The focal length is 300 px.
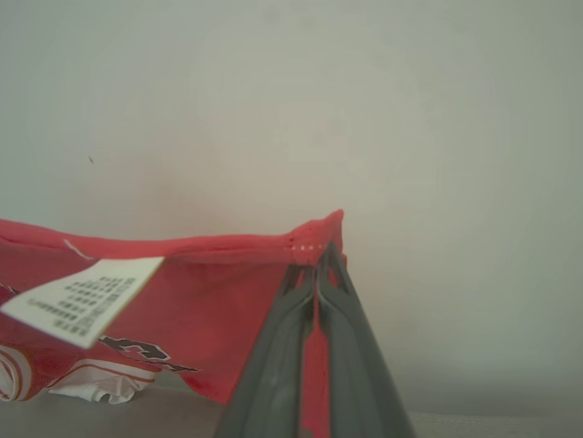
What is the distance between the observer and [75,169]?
452mm

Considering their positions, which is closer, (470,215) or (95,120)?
(470,215)

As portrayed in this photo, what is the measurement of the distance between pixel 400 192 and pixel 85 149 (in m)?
0.41

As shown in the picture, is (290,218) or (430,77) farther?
(290,218)

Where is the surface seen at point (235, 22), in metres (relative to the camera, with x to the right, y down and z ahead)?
(-0.053, -0.191, 0.311)

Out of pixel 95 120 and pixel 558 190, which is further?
pixel 95 120

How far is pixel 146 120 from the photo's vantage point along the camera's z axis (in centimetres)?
38.4

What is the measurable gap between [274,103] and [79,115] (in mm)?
269

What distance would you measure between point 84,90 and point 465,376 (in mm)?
610

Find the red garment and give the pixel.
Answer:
(212,304)

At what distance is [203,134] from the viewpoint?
1.198ft

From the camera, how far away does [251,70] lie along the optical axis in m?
0.32

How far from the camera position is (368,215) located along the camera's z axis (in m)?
0.33

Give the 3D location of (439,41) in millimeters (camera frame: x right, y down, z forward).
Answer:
(130, -156, 254)

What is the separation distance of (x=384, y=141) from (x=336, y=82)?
0.07m

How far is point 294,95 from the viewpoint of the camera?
0.32 meters

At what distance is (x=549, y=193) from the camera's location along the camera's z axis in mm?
258

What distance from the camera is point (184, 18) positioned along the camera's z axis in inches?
12.86
